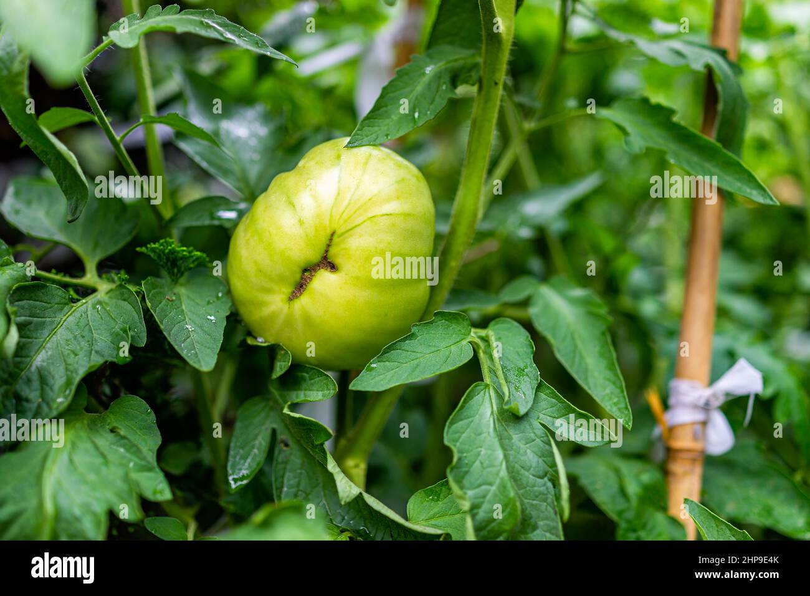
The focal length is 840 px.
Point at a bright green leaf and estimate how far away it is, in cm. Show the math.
Location: (682, 146)
Opposite edges: (610, 105), (777, 202)
Size in the image = sqrt((777 - 610)**2 + (202 - 105)**2) = 193 px
Actual size ~ 8.9 cm
Depth = focal length * actual size / size in the image = 840 * 8.9 / 193 = 38.7 cm
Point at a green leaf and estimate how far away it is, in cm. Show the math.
Location: (329, 482)
Opposite edges: (270, 404), (412, 539)
Size in the image = sqrt((412 - 270)**2 + (539 - 404)**2) = 196 px
Actual size ~ 8.0 cm
Depth = focal length * actual size / size in the image = 840 * 8.0 / 196 = 34.3 cm
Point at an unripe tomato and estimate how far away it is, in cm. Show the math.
Location: (333, 255)
Opposite edges: (289, 350), (385, 148)
Size in the image = sqrt((385 - 289)**2 + (350 - 148)**2) = 224 px
Actual size ~ 9.2 cm
Depth = focal length * actual size / size in the image = 840 * 9.2 / 224 = 34.5 cm
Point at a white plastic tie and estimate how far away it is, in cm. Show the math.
Location: (711, 401)
Opposite edges: (669, 426), (761, 373)
Size in the image = sqrt((761 - 669)**2 + (426 - 373)**2) = 106 px
Actual size ~ 5.4 cm
Depth = focal length * actual size / size in the image = 840 * 5.4 / 106 = 42.8 cm
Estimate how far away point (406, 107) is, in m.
0.352
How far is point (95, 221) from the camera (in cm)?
39.2
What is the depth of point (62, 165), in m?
0.318
